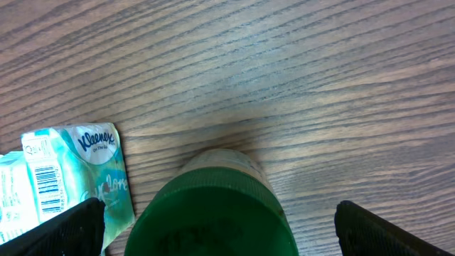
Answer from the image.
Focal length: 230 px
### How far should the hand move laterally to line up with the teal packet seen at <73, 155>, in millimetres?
82 millimetres to the left.

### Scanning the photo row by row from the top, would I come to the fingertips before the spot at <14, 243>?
Yes.

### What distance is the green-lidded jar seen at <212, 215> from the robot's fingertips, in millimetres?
18 millimetres.

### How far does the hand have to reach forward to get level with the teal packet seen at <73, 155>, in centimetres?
3.4 centimetres.

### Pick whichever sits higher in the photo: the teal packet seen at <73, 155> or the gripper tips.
The teal packet seen at <73, 155>.

